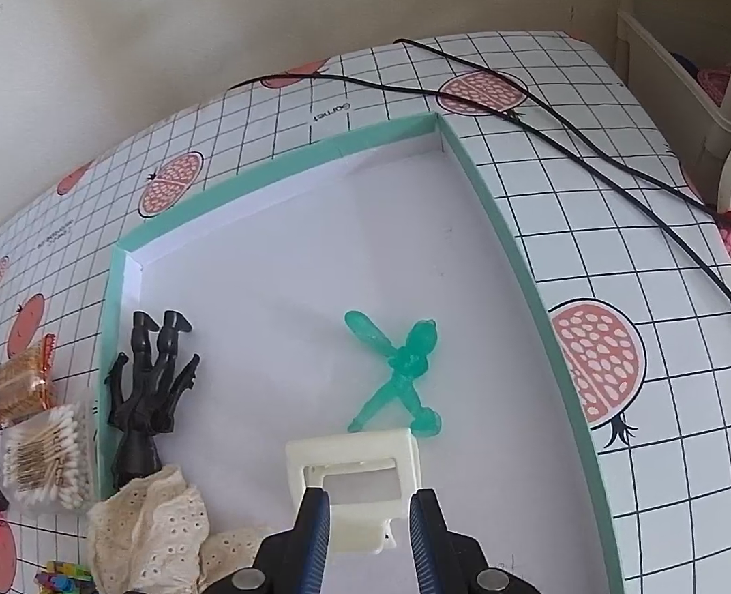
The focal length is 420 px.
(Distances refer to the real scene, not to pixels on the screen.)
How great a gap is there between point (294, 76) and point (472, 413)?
331mm

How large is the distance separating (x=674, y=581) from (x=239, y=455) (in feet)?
0.72

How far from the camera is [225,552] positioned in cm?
15.2

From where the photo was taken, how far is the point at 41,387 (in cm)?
22.6

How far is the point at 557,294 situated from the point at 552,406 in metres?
0.06

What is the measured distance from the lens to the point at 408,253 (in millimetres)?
222

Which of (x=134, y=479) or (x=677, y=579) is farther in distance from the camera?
(x=134, y=479)

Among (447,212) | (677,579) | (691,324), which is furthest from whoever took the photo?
(447,212)

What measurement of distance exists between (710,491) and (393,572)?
0.507 ft

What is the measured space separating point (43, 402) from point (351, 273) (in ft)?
0.75

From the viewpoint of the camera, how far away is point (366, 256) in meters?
0.23

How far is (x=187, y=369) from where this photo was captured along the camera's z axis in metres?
0.21

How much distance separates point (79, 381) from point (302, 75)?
0.32 metres

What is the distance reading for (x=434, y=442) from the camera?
0.564 feet

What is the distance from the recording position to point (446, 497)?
160 millimetres

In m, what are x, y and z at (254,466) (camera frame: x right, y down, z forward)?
(-0.055, 0.081, 0.187)

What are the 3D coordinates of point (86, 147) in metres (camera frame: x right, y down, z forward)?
(-0.383, -0.235, 0.475)

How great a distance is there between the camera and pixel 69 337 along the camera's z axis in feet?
0.91

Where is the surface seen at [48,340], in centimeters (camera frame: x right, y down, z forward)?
(-23.0, 1.8, 24.3)

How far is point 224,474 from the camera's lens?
7.42 inches

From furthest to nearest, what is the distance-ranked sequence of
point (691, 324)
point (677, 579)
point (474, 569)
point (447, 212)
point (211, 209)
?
point (211, 209), point (447, 212), point (691, 324), point (677, 579), point (474, 569)

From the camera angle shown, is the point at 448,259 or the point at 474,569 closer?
the point at 474,569

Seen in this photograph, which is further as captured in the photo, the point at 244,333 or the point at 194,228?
the point at 194,228
